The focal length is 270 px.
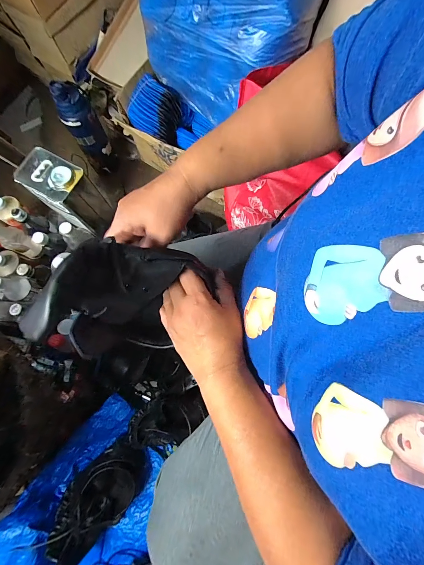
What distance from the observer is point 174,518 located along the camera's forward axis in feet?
1.16

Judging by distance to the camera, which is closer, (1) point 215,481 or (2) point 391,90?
(2) point 391,90

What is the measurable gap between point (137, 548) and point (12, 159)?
109.4 cm

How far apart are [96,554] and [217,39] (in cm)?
122.1

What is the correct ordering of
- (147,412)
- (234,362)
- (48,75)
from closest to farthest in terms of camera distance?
1. (234,362)
2. (147,412)
3. (48,75)

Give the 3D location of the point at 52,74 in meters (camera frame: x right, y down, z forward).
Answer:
(-0.526, -0.686, 0.885)

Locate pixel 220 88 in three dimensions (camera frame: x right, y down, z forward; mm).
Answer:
(19, -416, 574)

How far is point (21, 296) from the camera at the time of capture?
74.5 centimetres

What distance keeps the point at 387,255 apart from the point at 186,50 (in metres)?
0.65

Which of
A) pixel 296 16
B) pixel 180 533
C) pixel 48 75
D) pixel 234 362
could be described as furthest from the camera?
pixel 48 75

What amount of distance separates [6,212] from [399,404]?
962mm

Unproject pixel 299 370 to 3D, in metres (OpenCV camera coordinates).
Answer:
(0.068, 0.069, 0.209)

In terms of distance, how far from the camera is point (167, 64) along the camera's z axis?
62.8cm

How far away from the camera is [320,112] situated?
0.25 metres

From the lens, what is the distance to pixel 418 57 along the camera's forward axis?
0.16 m

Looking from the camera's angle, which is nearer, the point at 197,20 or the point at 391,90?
the point at 391,90

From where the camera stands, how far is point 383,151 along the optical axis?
14.7 cm

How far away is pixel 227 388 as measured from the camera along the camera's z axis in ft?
0.86

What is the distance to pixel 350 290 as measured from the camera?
17.0cm

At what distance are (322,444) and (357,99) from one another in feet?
0.86

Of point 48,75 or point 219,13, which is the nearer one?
point 219,13

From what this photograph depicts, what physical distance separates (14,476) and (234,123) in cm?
65.3

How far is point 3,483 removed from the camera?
0.46 m
